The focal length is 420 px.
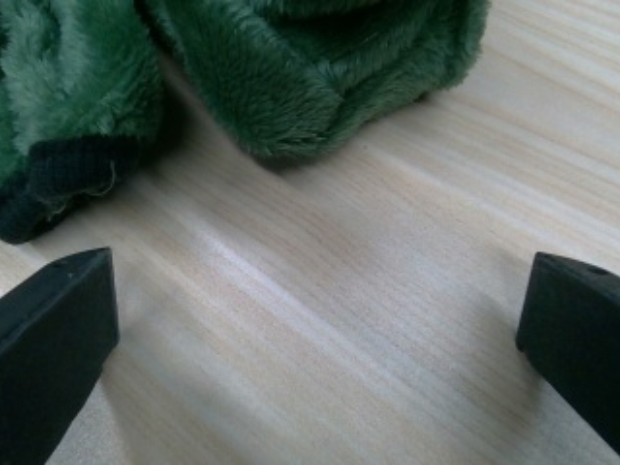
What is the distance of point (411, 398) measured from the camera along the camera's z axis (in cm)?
9.3

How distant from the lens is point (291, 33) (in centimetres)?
8.6

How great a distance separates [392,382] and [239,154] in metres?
0.07

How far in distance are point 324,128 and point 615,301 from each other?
0.07m

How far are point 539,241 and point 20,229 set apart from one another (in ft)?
0.42

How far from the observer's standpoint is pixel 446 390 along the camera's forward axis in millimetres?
95

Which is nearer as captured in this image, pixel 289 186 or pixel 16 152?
pixel 16 152

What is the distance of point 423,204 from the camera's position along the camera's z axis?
0.12 metres

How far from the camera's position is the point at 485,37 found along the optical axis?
0.494ft

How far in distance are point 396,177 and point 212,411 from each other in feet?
0.25

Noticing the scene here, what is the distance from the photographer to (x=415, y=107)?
0.436ft

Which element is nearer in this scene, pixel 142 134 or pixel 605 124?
pixel 142 134

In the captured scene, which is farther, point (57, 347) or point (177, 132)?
point (177, 132)

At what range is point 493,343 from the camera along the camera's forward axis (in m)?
0.10

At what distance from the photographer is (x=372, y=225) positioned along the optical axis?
11.2 centimetres

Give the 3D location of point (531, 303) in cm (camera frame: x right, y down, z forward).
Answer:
(4.2, 1.3, 8.4)

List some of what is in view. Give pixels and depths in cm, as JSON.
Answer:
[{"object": "cuff", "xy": [59, 183], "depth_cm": 8.2}]

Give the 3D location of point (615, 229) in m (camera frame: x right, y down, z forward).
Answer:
(0.080, -0.001, 0.117)
